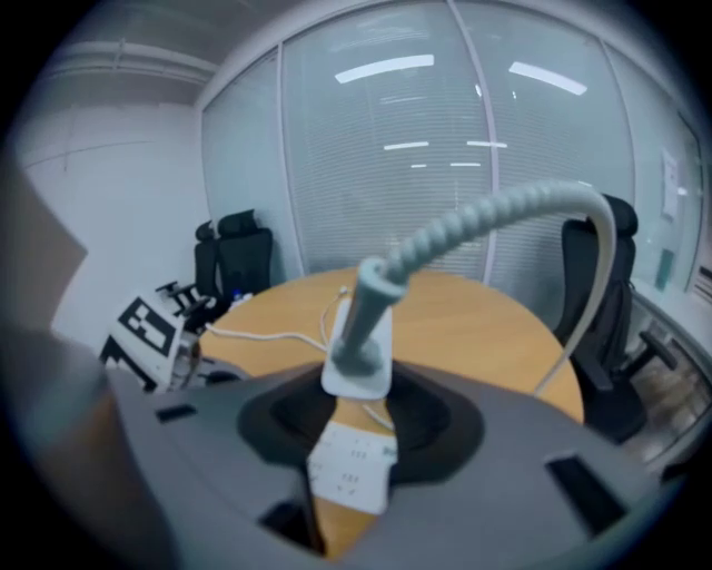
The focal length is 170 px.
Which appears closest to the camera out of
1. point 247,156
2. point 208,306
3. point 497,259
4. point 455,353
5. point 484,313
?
point 455,353

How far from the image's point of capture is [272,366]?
294mm

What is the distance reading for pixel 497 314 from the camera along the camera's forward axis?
15.20 inches

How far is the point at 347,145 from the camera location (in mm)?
691

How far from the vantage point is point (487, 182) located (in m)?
0.560

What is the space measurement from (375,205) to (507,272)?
2.411ft

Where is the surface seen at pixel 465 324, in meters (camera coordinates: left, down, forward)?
(-0.263, 0.108, 0.373)

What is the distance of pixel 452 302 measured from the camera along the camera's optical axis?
47.7 cm

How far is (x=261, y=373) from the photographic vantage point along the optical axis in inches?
10.89

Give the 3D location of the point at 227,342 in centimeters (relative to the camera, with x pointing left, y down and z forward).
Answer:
(34.9, 16.1, 35.8)

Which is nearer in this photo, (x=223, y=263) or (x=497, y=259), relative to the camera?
(x=497, y=259)

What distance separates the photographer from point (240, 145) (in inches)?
33.61

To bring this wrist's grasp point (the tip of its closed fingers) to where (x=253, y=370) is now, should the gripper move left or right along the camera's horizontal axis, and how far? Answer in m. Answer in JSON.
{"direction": "left", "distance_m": 0.211}

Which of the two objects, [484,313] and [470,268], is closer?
[484,313]

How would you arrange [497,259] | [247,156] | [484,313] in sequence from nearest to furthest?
[484,313] → [497,259] → [247,156]

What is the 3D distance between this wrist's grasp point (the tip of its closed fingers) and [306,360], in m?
0.254

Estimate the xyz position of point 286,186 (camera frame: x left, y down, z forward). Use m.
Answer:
(0.438, -0.561, 0.866)

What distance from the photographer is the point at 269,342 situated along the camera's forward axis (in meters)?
0.364

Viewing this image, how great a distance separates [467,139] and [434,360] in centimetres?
85.3

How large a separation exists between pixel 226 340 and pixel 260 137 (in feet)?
3.970

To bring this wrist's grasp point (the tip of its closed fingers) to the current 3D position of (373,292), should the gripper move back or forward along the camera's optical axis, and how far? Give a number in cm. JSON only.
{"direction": "back", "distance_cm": 4.9}

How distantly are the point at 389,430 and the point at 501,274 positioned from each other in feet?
2.803

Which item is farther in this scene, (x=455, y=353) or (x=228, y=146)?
(x=228, y=146)

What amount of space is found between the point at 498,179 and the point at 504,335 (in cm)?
66.0

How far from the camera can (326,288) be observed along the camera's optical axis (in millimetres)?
647

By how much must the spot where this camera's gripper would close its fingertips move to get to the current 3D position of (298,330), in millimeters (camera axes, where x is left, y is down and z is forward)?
(153, 73, 302)

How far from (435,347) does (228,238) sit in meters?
1.375
